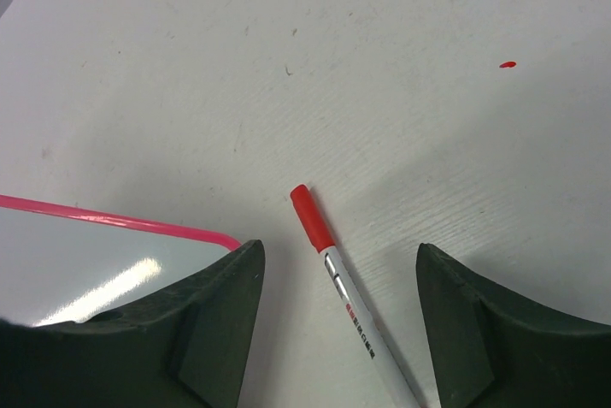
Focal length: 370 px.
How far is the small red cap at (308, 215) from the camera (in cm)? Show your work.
True span ≈ 4.0 cm
Opposite edges: (295, 188), (325, 248)
Apparent span = √((325 - 295)² + (248 - 188)²) = 67 px
Depth = focal length × true span / apparent span = 370 × 4.0 / 67 = 22.1 cm
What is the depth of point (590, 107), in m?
0.16
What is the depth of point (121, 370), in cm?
5.4
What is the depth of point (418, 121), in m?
0.20
